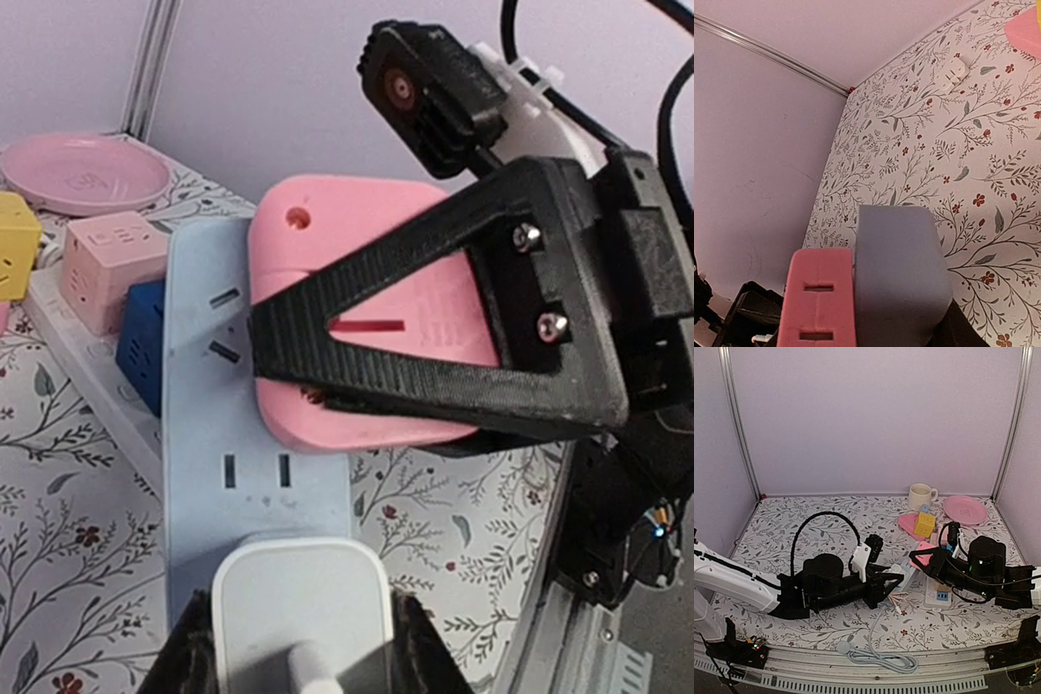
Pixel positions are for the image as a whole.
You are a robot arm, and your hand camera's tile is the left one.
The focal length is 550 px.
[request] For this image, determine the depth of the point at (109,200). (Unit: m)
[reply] Approx. 0.538 m.
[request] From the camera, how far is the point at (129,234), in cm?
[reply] Approx. 34.7 cm.
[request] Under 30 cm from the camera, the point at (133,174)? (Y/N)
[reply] N.
